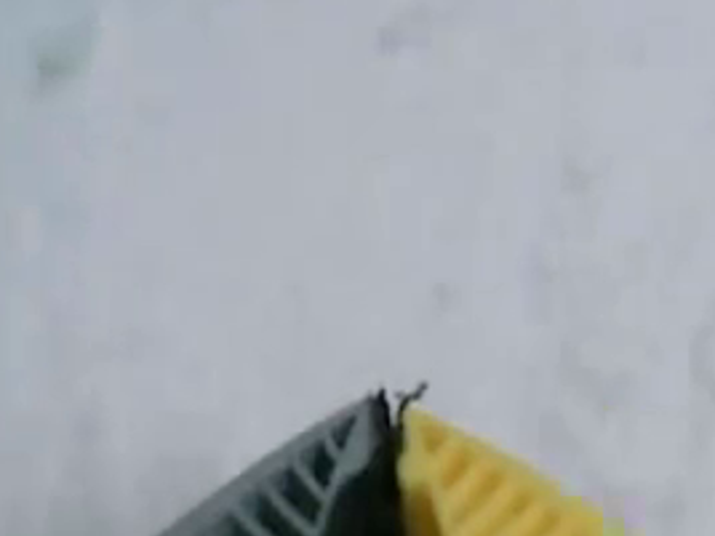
Input: Which is further off, the spot at (593, 164) or the spot at (412, 518)?
A: the spot at (412, 518)
B: the spot at (593, 164)
Output: B
Input: How far is the spot at (593, 164) located from the spot at (214, 132)?
A: 19 centimetres
B: 9 centimetres
Output: B
Input: distance camera the spot at (529, 177)
A: 18 centimetres
B: 26 centimetres
Output: B
